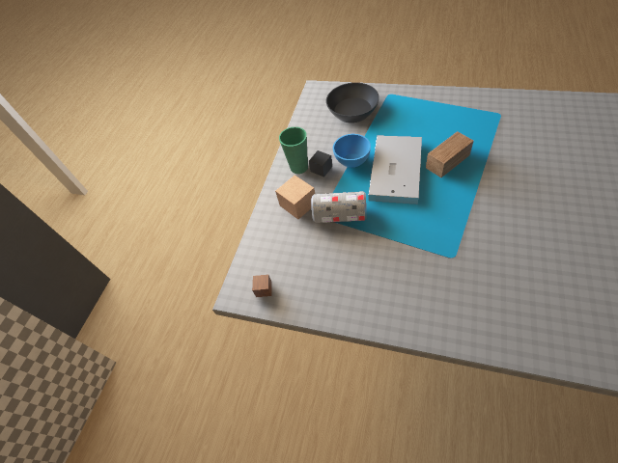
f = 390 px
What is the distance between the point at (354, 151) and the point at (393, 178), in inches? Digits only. 5.8
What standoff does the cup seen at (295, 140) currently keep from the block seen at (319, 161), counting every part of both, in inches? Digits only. 0.3
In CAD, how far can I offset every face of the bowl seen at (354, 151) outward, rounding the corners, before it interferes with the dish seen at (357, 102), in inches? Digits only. 3.1
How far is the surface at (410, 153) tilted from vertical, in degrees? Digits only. 90
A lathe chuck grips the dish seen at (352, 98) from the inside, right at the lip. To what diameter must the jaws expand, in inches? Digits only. 5.6
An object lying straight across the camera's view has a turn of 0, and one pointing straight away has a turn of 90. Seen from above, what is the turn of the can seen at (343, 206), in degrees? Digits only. 2
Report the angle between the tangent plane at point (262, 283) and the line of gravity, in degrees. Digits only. 90
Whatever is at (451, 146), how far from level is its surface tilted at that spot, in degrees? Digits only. 0
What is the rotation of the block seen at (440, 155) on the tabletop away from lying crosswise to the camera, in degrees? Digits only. 39
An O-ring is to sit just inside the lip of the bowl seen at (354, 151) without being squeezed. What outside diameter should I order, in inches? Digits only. 3.5
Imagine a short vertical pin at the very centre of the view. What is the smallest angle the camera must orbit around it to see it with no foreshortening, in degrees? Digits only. 54
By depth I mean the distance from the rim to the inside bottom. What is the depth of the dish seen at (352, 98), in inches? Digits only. 1.5
